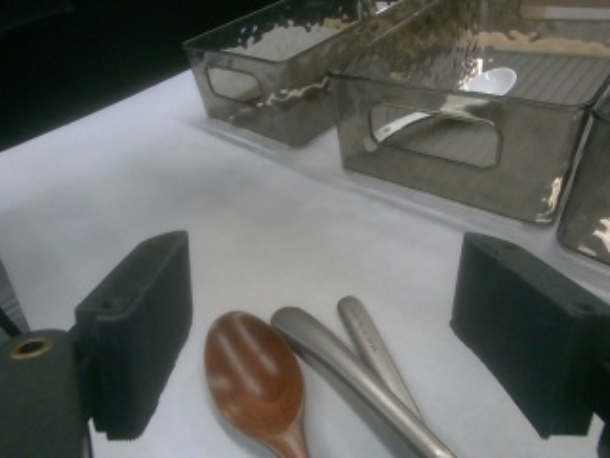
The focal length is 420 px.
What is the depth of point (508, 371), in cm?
8.2
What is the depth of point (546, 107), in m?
0.196
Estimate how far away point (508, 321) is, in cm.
8.2
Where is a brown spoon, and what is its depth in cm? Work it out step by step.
Position in the image: (258, 378)
Opposite edges: (207, 387), (303, 382)
Size in pixels = √((303 - 207)² + (387 - 382)²) = 96 px
Real size ≈ 4.3 cm
Distance from the camera = focal length × real size / size in pixels = 420 × 4.3 / 96 = 18.8 cm
